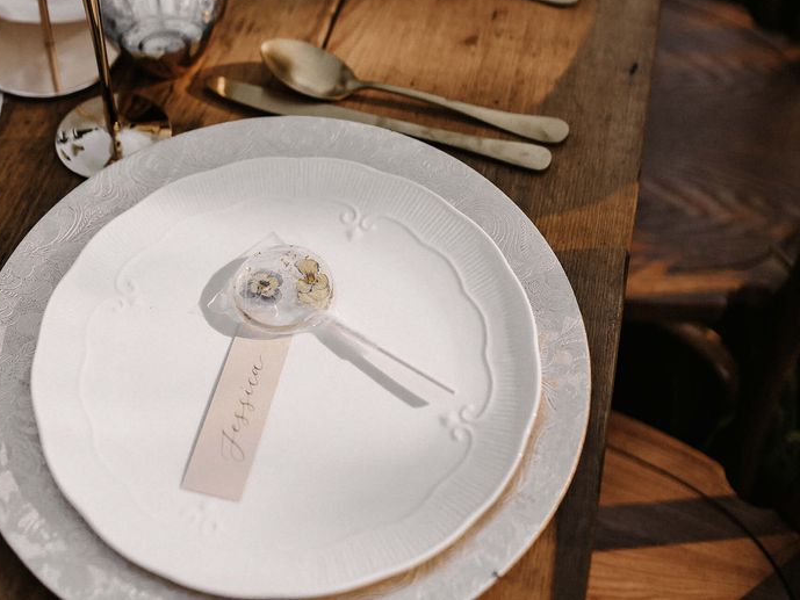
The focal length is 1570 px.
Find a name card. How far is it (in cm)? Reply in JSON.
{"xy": [236, 417], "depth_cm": 81.9}
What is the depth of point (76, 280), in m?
0.86
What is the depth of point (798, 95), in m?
1.34
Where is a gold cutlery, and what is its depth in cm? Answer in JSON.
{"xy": [394, 124], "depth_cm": 97.9}
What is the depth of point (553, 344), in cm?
84.7
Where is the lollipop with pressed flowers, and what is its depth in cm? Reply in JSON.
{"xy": [302, 303], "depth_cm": 85.1}
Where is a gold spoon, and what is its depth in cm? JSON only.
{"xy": [345, 82], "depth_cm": 100.3}
